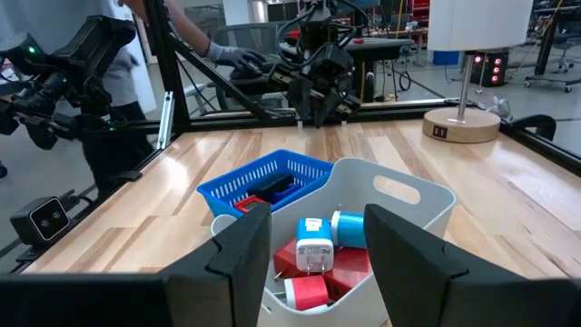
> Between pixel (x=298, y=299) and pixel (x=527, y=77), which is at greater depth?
pixel (x=527, y=77)
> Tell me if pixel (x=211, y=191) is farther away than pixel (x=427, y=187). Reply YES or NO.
YES
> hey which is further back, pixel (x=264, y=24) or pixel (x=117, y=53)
pixel (x=264, y=24)
